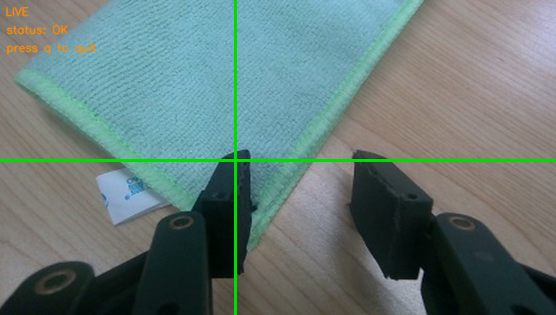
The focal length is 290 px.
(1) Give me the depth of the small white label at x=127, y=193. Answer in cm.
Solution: ~11.4 cm
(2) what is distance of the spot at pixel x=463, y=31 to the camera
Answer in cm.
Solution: ~14.2 cm
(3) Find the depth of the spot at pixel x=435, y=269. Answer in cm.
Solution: ~6.4 cm
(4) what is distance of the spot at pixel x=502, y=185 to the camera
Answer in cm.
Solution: ~11.1 cm
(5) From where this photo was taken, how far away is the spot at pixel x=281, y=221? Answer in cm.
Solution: ~10.8 cm
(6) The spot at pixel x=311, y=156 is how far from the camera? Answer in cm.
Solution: ~11.7 cm
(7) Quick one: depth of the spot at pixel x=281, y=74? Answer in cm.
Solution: ~11.5 cm
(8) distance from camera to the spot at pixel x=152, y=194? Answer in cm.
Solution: ~10.7 cm
